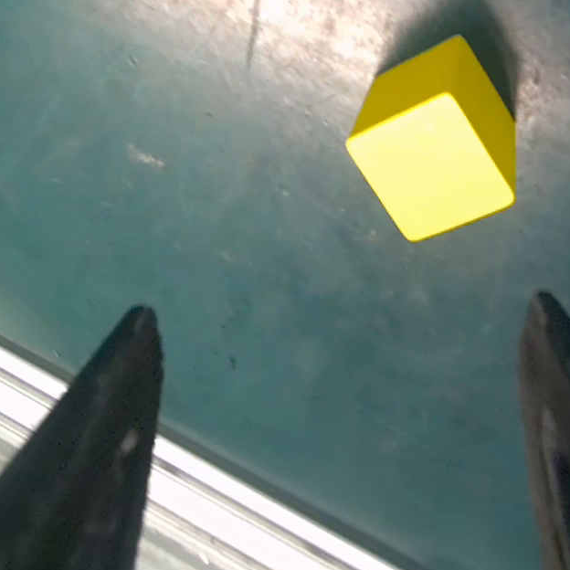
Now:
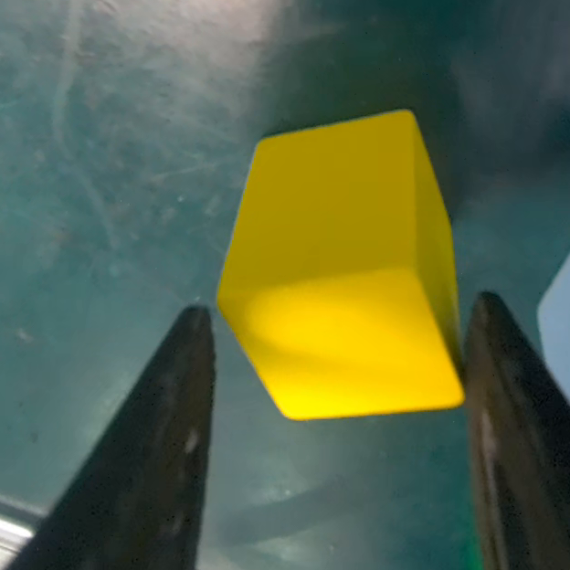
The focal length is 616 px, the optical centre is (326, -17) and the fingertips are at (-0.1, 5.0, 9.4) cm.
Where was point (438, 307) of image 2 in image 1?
[482, 129]
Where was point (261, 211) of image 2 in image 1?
[371, 95]
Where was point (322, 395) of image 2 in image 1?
[427, 216]
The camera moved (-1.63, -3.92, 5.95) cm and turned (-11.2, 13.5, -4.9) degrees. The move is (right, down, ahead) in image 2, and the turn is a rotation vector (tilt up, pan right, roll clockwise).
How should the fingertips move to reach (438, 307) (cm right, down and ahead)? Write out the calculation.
In image 1: (482, 129)
Lens distortion: small
Corrected for the turn = (482, 129) rotated by (11.2, -13.5, 4.9) degrees = (324, 9)
Shift in y = 9 - 307 = -298 px
Pixels from centre = 9 - (-17) = 26 px
Depth = (focal length * move down - pixels from centre * move ahead) / shift = (616 * (-3.92) - 26 * 5.95) / (-298) = (-2414.72 - 154.7) / (-298) = -2569.42 / (-298) = 8.6 cm
Right of the camera ~ 1.6 cm
Down from the camera ~ 4.2 cm
Offset = (right, down, depth) - fingertips = (1.6, 4.2, 8.6) - (-0.1, 5.0, 9.4) = (1.7, -0.8, -0.8) cm
Would closing now pinch that exact spot? maybe
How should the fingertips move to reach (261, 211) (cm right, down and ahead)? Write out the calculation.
In image 1: (371, 95)
Lens distortion: small
Corrected for the turn = (371, 95) rotated by (11.2, -13.5, 4.9) degrees = (220, -29)
Shift in y = -29 - 211 = -240 px
Pixels from centre = -29 - (-17) = -12 px
Depth = (focal length * move down - pixels from centre * move ahead) / shift = (616 * (-3.92) - (-12) * 5.95) / (-240) = (-2414.72 - (-71.4)) / (-240) = -2343.32 / (-240) = 9.8 cm
Right of the camera ~ -1.0 cm
Down from the camera ~ 3.4 cm
Offset = (right, down, depth) - fingertips = (-1.0, 3.4, 9.8) - (-0.1, 5.0, 9.4) = (-0.9, -1.6, 0.4) cm
Would closing now pinch that exact spot? maybe
